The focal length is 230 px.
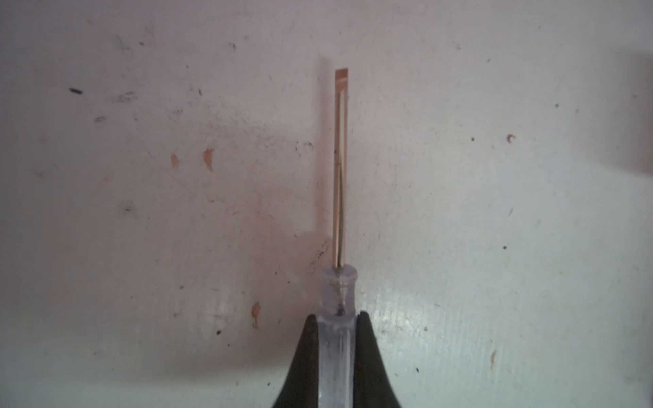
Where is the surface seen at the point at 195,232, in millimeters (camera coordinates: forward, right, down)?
(92, -54, 12)

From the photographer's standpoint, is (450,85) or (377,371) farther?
(450,85)

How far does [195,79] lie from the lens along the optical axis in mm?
88

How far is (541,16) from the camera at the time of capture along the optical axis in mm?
107

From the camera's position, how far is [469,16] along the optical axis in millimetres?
102

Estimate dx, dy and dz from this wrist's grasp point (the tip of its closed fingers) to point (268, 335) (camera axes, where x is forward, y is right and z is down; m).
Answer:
(0.006, -0.026, 0.005)

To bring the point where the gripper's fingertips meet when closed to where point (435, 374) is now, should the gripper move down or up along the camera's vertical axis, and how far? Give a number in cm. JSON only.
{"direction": "down", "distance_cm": 3.0}

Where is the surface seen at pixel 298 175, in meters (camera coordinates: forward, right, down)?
(0.096, -0.013, -0.010)

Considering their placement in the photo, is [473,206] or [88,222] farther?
[473,206]

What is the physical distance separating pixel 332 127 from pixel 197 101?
54 millimetres

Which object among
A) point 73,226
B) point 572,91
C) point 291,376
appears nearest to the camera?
point 291,376

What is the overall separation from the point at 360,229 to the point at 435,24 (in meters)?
0.09

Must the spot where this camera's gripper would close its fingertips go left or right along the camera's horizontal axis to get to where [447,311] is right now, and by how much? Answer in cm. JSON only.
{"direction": "right", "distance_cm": 5.8}

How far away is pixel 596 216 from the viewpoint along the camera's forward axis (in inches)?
4.73

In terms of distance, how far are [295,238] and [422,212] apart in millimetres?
59

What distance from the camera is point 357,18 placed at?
0.311 feet

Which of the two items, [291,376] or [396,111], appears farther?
[396,111]

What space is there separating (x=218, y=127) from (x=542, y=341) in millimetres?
188

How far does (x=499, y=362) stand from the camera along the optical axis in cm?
11.8

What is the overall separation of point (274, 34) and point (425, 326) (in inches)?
5.45

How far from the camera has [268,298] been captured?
99mm

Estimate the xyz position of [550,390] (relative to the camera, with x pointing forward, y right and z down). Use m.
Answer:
(0.125, 0.121, 0.098)

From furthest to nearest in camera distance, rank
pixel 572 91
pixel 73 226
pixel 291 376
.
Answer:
pixel 572 91
pixel 73 226
pixel 291 376

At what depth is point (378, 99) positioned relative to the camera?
98 mm

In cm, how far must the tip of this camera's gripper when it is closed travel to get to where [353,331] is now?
1.2

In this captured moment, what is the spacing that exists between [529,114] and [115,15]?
0.583 ft

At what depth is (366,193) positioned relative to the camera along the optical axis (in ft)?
0.33
